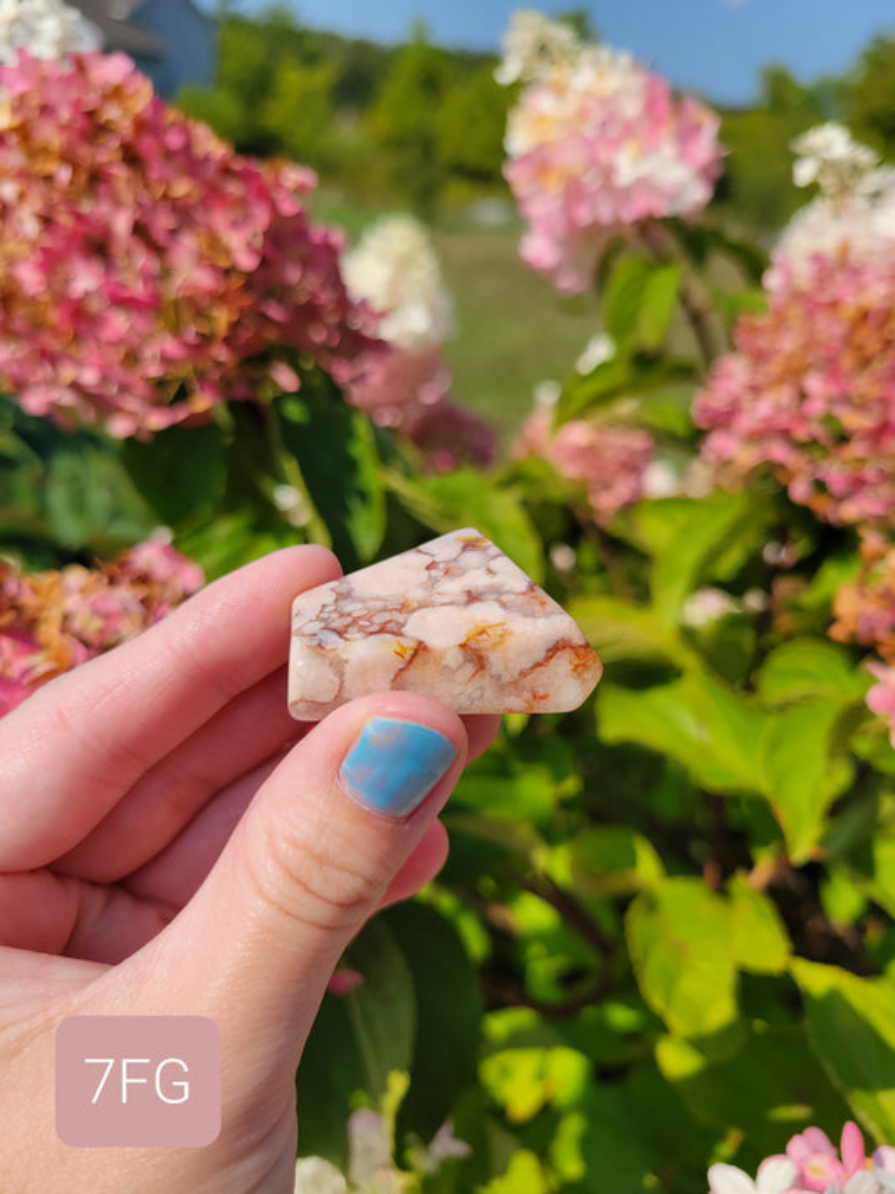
Q1. How wide do my fingers need to spread to hold the pink hydrangea flower at [601, 157] (inches)? Answer in JSON.
A1. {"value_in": 4.7}

Q2. Kindly provide the distance between the pink hydrangea flower at [601, 157] and the green leaf at [356, 1043]. I need it in inches. Answer in JSON.
A2. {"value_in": 17.2}

